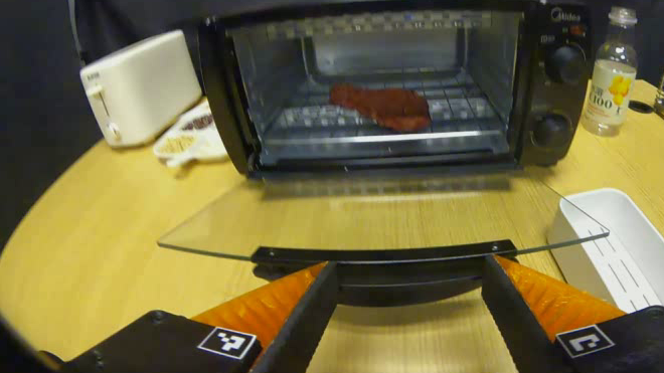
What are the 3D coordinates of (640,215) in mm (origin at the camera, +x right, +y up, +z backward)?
(213, -39, -151)

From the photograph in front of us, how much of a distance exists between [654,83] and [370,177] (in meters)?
0.80

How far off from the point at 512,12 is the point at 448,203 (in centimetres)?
19.4

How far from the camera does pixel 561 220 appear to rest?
18.7 centimetres

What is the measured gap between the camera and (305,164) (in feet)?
1.00

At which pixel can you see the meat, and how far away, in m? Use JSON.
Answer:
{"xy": [380, 105], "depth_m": 0.313}

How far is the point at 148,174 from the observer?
15.59 inches

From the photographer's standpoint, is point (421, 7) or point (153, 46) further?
point (153, 46)

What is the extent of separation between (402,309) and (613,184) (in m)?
0.25

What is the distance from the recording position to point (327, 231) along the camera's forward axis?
0.918 ft

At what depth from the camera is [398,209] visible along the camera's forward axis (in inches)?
11.25

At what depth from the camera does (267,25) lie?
21.2 centimetres

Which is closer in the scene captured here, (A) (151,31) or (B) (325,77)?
(B) (325,77)

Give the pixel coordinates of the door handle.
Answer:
[382,254]

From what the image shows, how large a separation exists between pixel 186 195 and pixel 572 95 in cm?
41.0

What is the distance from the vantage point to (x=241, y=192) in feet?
1.12

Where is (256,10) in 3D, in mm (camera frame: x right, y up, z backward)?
(-66, 143, -203)

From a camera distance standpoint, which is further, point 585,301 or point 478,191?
point 478,191

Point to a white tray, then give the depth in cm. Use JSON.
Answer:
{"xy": [629, 253], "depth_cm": 16.6}

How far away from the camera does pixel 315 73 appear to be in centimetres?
43.8

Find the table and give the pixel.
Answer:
(96, 243)
